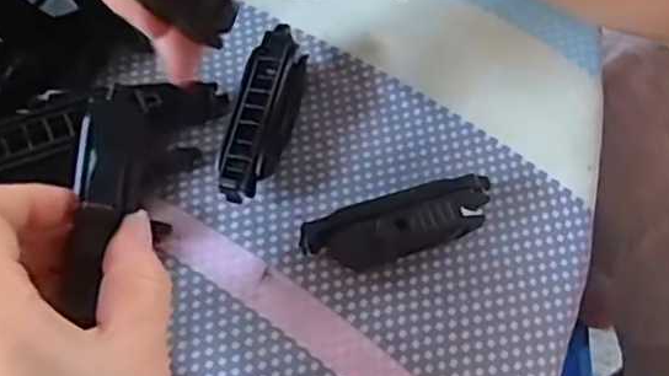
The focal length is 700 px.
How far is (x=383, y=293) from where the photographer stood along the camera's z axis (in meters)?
0.290

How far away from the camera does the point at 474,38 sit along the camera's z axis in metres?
0.338

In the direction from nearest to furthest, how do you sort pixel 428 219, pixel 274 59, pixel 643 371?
pixel 428 219 → pixel 274 59 → pixel 643 371

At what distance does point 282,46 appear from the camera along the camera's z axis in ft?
1.020

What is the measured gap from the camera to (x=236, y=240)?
0.993ft

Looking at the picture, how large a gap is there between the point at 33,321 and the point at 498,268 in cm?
17.5

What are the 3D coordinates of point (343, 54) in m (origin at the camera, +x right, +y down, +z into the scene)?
(0.006, -0.064, 0.337)

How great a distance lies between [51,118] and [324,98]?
0.371 ft

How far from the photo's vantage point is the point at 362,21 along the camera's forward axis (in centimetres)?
34.5

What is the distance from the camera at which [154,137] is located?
1.047 ft

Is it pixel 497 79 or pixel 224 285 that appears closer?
pixel 224 285

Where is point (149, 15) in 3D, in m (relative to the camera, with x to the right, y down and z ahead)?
(-0.061, -0.058, 0.245)

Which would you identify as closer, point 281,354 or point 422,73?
point 281,354

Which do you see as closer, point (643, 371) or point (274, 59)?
point (274, 59)

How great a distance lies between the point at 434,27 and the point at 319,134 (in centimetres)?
8.1

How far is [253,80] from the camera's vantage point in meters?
0.308

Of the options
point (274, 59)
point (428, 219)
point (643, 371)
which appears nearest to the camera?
point (428, 219)

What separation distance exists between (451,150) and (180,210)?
0.121 m

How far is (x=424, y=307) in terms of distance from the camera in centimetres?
28.6

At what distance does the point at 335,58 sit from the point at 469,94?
0.217 ft

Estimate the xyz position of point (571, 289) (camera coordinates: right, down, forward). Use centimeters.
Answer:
(10.0, 4.3, 28.5)

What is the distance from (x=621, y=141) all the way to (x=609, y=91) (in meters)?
0.033

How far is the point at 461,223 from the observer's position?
277 millimetres
